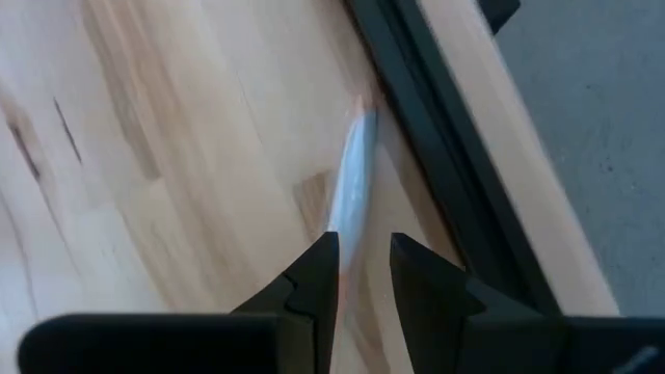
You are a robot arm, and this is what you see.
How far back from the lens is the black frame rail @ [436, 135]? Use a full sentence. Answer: In this image, the depth of the black frame rail @ [436, 135] is roughly 0.115 m.
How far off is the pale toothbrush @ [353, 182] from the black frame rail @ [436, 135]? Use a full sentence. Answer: The distance of the black frame rail @ [436, 135] from the pale toothbrush @ [353, 182] is about 0.034 m.
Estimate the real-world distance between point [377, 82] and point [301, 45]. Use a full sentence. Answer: Between point [377, 82] and point [301, 45], the distance is 0.034 m.
